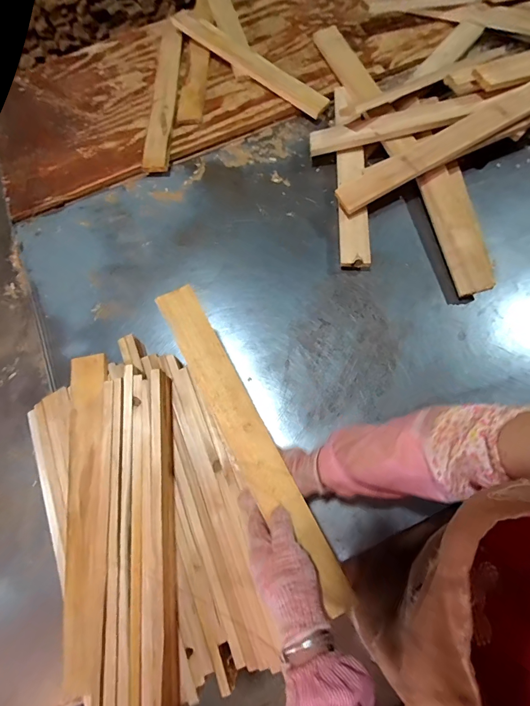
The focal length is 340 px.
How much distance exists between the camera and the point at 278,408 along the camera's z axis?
2.057ft

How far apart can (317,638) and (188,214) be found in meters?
0.774

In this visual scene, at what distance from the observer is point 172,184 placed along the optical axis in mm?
788

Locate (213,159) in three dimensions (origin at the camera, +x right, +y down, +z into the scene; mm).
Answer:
(-123, -461, 799)

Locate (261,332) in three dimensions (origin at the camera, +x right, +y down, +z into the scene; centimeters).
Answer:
(-0.8, -4.1, 67.5)

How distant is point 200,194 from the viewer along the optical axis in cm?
77.8

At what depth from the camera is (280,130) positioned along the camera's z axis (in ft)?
2.683

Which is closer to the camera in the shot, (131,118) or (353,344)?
(353,344)

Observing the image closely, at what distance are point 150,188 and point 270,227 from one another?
302 mm

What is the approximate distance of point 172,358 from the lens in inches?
23.99

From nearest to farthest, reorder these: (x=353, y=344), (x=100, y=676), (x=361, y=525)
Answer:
(x=100, y=676)
(x=361, y=525)
(x=353, y=344)

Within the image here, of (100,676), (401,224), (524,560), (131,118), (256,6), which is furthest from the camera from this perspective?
(256,6)

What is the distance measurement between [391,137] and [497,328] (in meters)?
0.458

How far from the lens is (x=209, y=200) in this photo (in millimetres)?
772

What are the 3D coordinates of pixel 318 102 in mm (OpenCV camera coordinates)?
(128, -601, 802)

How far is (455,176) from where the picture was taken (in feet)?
2.331

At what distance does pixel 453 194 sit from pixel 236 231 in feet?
1.511

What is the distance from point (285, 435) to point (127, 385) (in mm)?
284

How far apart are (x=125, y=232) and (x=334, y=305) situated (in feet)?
1.616

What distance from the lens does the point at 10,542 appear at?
0.592 metres

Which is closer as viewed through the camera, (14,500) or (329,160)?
(14,500)

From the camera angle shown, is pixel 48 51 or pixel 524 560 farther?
pixel 48 51

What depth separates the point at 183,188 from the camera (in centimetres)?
78.4
